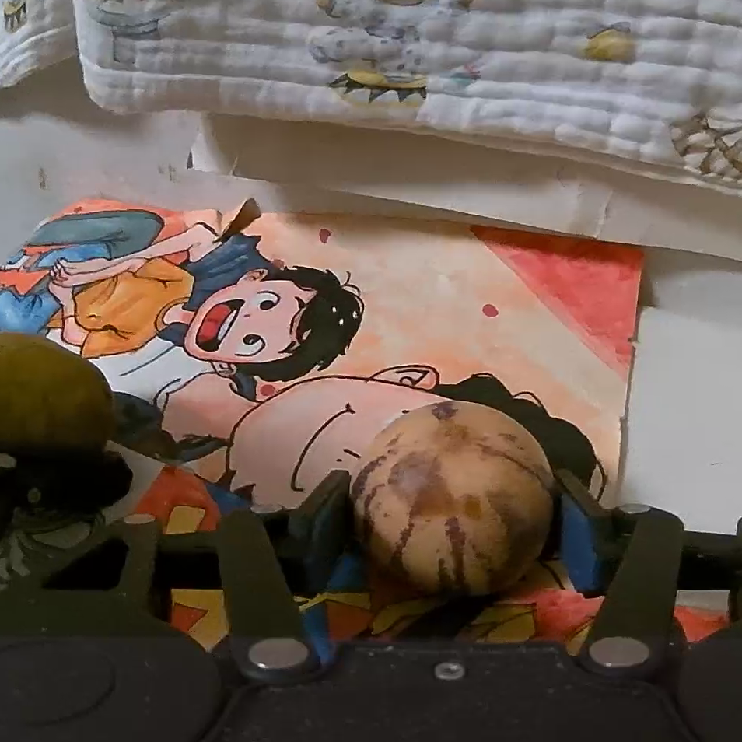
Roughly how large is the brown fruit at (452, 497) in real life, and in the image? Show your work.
Physical size ≈ 4.5 cm
Edges: (369, 455), (543, 543)
Apparent size = √((543 − 369)² + (543 − 455)²) = 195 px
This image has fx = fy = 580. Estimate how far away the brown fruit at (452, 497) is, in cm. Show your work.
Distance from the camera = focal length × physical size ÷ apparent size = 580 × 4.5 ÷ 195 = 13.4 cm
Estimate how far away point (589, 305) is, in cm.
24.0
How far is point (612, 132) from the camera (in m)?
0.190
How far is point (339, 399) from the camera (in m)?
0.204
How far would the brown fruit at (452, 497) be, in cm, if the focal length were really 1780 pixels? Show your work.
Distance from the camera = focal length × physical size ÷ apparent size = 1780 × 4.5 ÷ 195 = 41.1 cm
